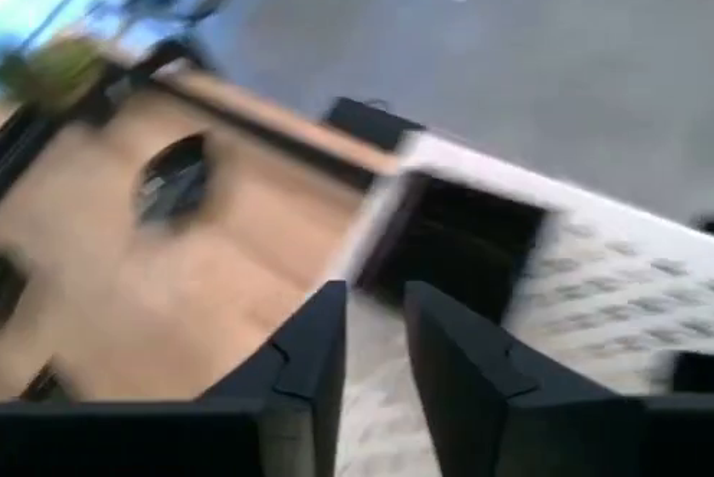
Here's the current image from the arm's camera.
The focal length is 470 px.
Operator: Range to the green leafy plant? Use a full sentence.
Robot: The distance between the lens and the green leafy plant is 0.512 m.
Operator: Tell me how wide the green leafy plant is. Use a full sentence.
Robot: Width-wise, the green leafy plant comes in at 0.069 m.
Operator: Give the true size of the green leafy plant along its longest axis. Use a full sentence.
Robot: The actual length of the green leafy plant is close to 0.108 m.
